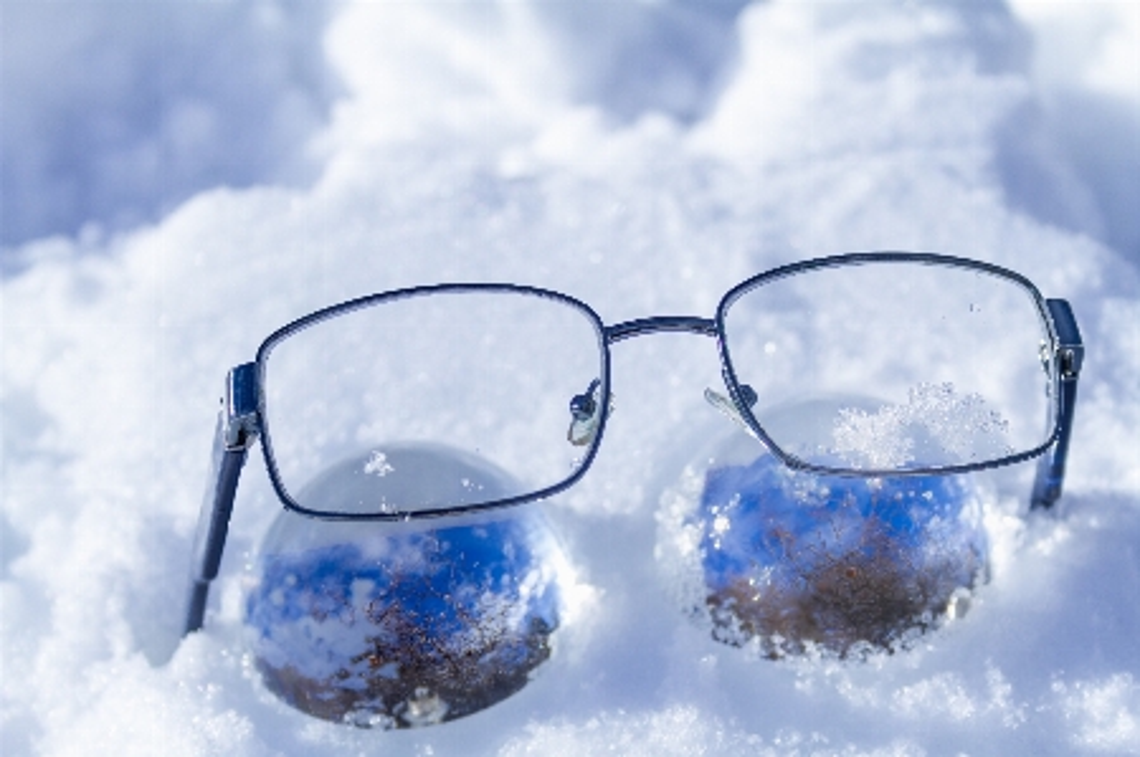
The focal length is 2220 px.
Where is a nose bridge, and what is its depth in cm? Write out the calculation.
Pixel: (659, 327)
Edges: (606, 330), (715, 322)
Span in the image = √((715 − 606)² + (330 − 322)²) = 109 px
Actual span ≈ 1.6 cm
Depth = focal length × actual span ÷ span in the image = 2220 × 1.6 ÷ 109 = 32.6 cm
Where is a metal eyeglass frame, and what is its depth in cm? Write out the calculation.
Pixel: (252, 406)
Edges: (214, 451), (1080, 345)
Span in the image = √((1080 − 214)² + (451 − 345)²) = 872 px
Actual span ≈ 12.3 cm
Depth = focal length × actual span ÷ span in the image = 2220 × 12.3 ÷ 872 = 31.3 cm
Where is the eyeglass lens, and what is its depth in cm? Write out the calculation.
Pixel: (431, 401)
Edges: (267, 429), (601, 368)
Span in the image = √((601 − 267)² + (429 − 368)²) = 340 px
Actual span ≈ 5.6 cm
Depth = focal length × actual span ÷ span in the image = 2220 × 5.6 ÷ 340 = 36.6 cm
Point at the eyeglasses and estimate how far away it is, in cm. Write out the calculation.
Pixel: (558, 398)
Edges: (216, 429), (1083, 353)
Span in the image = √((1083 − 216)² + (429 − 353)²) = 870 px
Actual span ≈ 14.4 cm
Depth = focal length × actual span ÷ span in the image = 2220 × 14.4 ÷ 870 = 36.7 cm
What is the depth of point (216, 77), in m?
0.434
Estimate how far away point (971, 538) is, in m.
0.326
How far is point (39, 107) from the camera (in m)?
0.428
